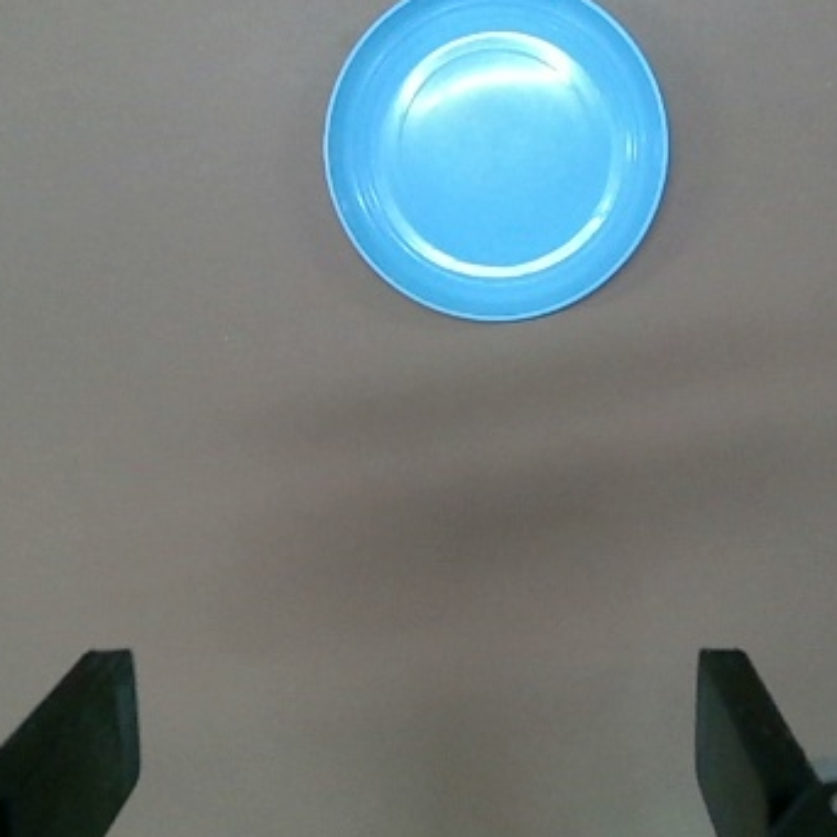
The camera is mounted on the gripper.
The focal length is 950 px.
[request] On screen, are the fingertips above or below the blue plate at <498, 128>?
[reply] below
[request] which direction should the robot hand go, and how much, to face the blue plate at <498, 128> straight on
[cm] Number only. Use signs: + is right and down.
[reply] (+2.0, -13.5)
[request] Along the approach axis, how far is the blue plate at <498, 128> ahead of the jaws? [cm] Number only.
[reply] 41.1
